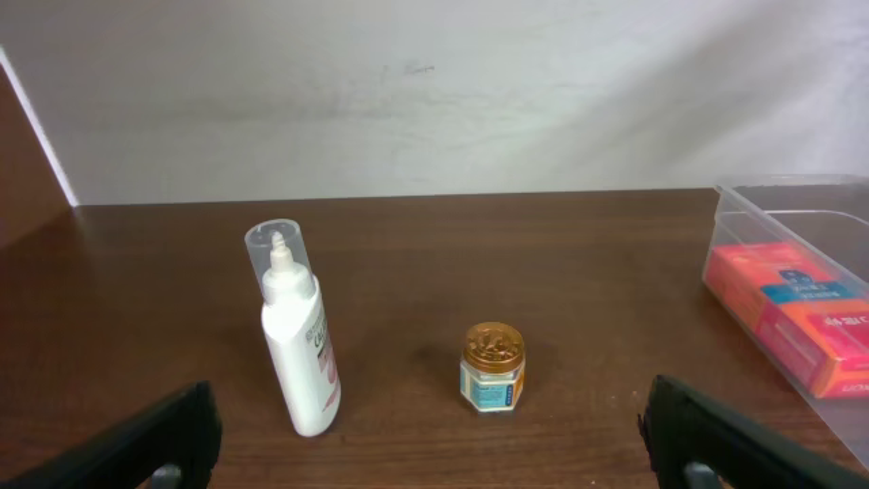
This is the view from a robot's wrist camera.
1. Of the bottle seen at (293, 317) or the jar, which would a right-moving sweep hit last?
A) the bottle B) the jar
B)
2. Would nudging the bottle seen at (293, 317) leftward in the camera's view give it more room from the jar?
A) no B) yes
B)
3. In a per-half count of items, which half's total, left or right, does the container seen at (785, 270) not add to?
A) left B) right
A)
